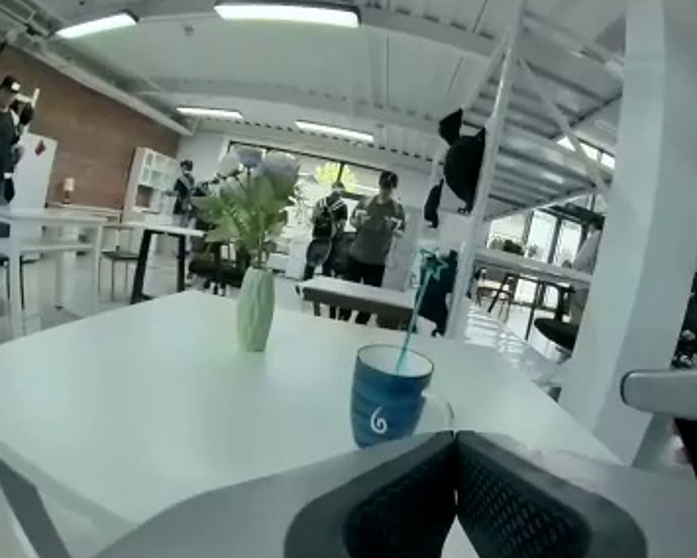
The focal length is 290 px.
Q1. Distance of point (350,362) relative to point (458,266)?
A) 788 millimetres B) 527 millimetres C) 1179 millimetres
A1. B

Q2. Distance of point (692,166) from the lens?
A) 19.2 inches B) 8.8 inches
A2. A

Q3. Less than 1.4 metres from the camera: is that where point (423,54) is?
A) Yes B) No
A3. B

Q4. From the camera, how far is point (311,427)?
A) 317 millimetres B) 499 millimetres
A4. A

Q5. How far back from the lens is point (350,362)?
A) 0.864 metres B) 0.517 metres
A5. B

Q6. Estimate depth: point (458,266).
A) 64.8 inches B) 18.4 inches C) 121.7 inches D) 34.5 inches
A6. D

